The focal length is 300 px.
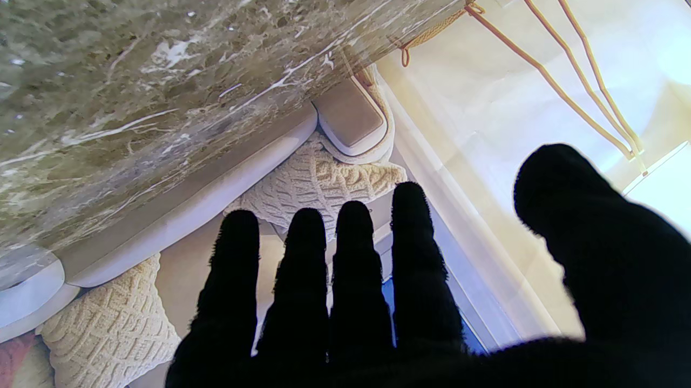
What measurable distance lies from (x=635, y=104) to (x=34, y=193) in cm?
84.9

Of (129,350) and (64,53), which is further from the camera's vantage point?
(129,350)

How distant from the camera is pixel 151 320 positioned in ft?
1.548

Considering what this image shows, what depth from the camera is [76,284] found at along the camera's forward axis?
50.1cm

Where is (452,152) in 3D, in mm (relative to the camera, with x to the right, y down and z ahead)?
(178, -65, 498)

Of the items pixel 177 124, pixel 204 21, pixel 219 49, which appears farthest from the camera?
pixel 177 124

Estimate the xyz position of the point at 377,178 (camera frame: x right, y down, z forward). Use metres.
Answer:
(0.051, -0.020, 0.491)

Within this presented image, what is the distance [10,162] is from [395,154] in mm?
437

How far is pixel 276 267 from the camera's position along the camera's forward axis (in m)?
0.484

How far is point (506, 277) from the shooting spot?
0.472 metres

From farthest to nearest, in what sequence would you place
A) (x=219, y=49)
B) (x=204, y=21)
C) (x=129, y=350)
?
(x=129, y=350) → (x=219, y=49) → (x=204, y=21)

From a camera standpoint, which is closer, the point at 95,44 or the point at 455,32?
the point at 95,44

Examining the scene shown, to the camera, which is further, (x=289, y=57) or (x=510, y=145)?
(x=510, y=145)

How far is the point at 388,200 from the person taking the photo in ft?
1.619

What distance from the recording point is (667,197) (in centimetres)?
49.7

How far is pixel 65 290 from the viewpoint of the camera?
19.47 inches

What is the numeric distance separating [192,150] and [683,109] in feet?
2.709

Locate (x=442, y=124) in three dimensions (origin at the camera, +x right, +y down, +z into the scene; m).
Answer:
(0.164, -0.114, 0.505)

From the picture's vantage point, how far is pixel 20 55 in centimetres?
13.3

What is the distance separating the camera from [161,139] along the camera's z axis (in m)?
0.309

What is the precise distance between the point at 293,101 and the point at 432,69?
9.98 inches

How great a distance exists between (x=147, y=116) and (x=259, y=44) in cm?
11.3

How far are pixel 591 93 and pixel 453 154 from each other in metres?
0.277
